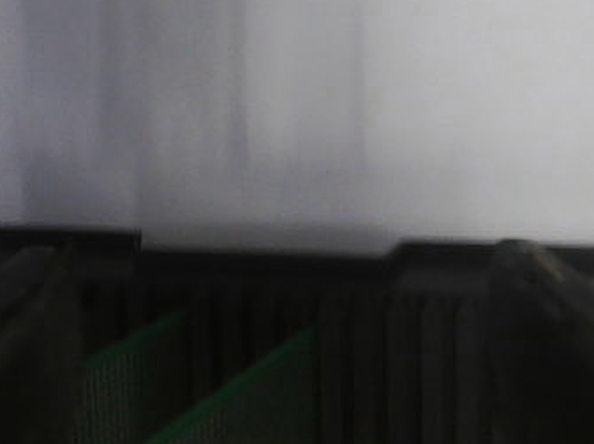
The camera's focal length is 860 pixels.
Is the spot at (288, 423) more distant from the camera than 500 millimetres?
no
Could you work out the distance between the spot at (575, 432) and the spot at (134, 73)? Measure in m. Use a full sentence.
The distance from the spot at (575, 432) to the spot at (134, 73) is 0.214 metres.
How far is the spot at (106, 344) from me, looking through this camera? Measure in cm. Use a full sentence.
From the lens, the spot at (106, 344) is about 26.2 centimetres away.
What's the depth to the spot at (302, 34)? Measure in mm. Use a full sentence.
The depth of the spot at (302, 34) is 270 millimetres.
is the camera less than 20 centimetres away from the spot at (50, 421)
yes
